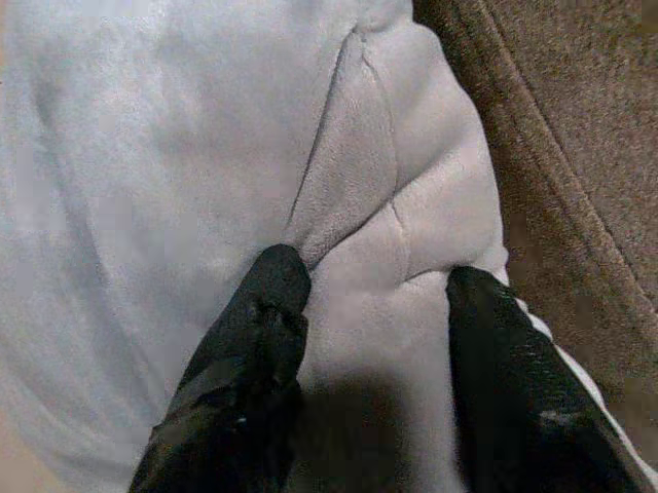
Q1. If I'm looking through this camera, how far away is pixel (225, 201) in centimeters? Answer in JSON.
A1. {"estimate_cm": 9.0}

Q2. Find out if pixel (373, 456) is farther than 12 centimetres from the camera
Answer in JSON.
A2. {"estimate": false}

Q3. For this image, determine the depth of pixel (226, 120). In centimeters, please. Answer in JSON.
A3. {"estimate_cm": 8.6}

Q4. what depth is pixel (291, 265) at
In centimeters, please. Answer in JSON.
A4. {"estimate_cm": 8.7}

